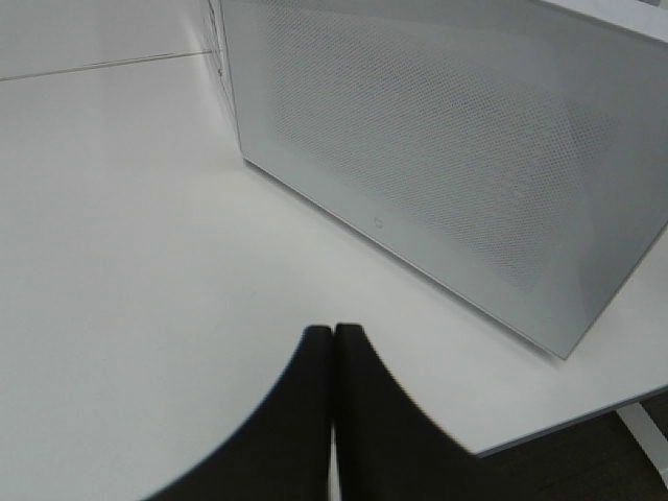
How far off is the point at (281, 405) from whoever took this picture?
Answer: approx. 3.2 in
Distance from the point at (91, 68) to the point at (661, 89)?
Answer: approx. 24.1 in
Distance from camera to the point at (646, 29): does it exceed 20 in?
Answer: nope
